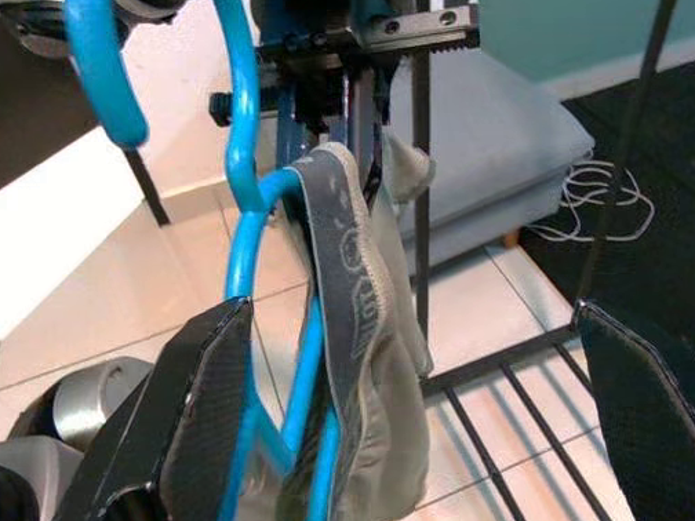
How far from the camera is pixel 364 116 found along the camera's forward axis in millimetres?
193

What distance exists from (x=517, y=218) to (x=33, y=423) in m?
0.814

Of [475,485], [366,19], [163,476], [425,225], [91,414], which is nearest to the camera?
[163,476]

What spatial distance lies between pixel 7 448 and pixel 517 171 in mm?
795

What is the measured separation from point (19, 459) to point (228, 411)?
0.308 metres

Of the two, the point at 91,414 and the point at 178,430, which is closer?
the point at 178,430

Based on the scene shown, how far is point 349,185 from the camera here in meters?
0.156

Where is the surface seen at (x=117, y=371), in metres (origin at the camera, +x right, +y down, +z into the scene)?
(-0.174, 0.084, 0.432)

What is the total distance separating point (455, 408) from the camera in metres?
0.927

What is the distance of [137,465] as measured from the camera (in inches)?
2.79

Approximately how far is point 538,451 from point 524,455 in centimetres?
2.4

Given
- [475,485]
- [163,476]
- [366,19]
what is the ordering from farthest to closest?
[475,485]
[366,19]
[163,476]

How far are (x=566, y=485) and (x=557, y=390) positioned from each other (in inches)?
6.08

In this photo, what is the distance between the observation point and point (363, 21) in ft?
0.614

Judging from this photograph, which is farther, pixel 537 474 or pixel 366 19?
pixel 537 474

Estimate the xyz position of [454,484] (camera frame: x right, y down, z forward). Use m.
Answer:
(0.172, 0.359, 0.899)

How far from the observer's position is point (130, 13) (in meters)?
0.342

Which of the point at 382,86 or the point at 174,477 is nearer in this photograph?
the point at 174,477

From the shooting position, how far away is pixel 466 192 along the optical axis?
0.890m

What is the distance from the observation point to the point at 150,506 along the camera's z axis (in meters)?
0.068

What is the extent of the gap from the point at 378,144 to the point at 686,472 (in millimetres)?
146

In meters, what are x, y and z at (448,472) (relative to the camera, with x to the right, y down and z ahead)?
(0.165, 0.343, 0.910)

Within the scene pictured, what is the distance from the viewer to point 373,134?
0.637ft
